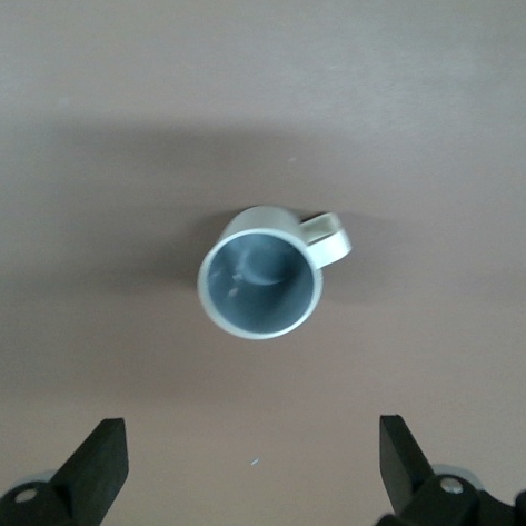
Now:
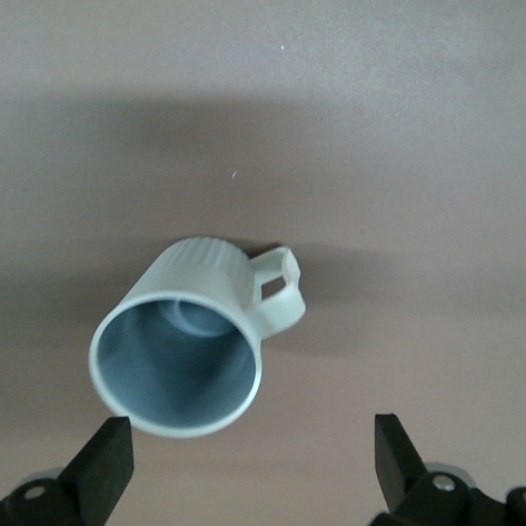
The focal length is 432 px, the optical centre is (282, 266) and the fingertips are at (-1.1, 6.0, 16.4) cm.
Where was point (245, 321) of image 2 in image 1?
[309, 253]
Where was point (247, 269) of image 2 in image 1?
[301, 229]
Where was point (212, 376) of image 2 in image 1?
[278, 303]
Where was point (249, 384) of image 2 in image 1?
[306, 304]
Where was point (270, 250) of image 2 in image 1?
[318, 216]
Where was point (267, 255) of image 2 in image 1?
[316, 219]
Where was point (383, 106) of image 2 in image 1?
[403, 110]
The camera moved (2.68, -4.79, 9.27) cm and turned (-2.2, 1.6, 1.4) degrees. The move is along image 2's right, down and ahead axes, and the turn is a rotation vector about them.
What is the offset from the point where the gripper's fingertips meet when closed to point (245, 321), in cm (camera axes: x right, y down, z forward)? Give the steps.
In image 1: (309, 253)
Lens distortion: small
Corrected for the turn = (309, 253) rotated by (2.2, -1.6, -1.4) degrees = (296, 236)
Disparity in y = 236 - 321 = -85 px
Pixels from centre = 236 - 266 = -30 px
Depth = (focal length * move down - pixels from centre * move ahead) / disparity = (432 * (-4.79) - (-30) * 9.27) / (-85) = (-2069.28 - (-278.1)) / (-85) = -1791.18 / (-85) = 21.1 cm
Right of the camera = (x - centre x) * depth / focal length = (245 - 282) * 21.1 / 432 = -1.8 cm
Down from the camera = (y - centre y) * depth / focal length = (321 - 266) * 21.1 / 432 = 2.7 cm
Offset = (right, down, depth) - fingertips = (-1.8, 2.7, 21.1) - (-1.1, 6.0, 16.4) = (-0.7, -3.3, 4.7) cm
If I closed now, would that point be between the fingertips? no
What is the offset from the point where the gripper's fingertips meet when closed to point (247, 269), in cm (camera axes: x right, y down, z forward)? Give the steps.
In image 1: (301, 229)
Lens distortion: small
Corrected for the turn = (301, 229) rotated by (2.2, -1.6, -1.4) degrees = (288, 212)
Disparity in y = 212 - 269 = -57 px
Pixels from centre = 212 - 266 = -54 px
Depth = (focal length * move down - pixels from centre * move ahead) / disparity = (432 * (-4.79) - (-54) * 9.27) / (-57) = (-2069.28 - (-500.58)) / (-57) = -1568.7 / (-57) = 27.5 cm
Right of the camera = (x - centre x) * depth / focal length = (247 - 282) * 27.5 / 432 = -2.2 cm
Down from the camera = (y - centre y) * depth / focal length = (269 - 266) * 27.5 / 432 = 0.2 cm
Offset = (right, down, depth) - fingertips = (-2.2, 0.2, 27.5) - (-1.1, 6.0, 16.4) = (-1.1, -5.8, 11.1) cm
If I closed now, would that point be between the fingertips? no
